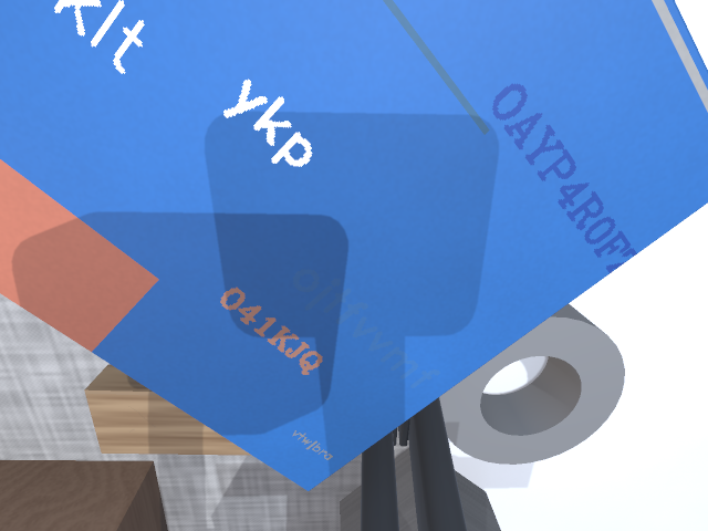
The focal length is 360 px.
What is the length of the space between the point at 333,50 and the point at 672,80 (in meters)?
0.042

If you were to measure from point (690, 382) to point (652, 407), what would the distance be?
1.7 centimetres

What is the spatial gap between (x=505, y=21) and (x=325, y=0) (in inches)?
0.81

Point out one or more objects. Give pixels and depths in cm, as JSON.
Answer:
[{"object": "box", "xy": [332, 191], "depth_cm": 4.8}]

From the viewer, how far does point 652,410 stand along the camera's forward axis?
0.480 feet

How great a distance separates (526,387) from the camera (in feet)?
0.447

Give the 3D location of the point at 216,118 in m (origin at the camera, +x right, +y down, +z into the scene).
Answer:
(-0.017, -0.018, 0.044)

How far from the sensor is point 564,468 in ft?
0.516

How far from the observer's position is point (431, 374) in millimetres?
61

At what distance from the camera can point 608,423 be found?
0.148 m

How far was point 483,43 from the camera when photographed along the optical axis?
4.3 cm

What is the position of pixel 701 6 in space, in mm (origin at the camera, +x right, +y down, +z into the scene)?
(89, -67, 93)

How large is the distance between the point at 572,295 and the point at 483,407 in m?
0.085

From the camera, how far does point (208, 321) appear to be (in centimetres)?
5.5

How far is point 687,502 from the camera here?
170mm
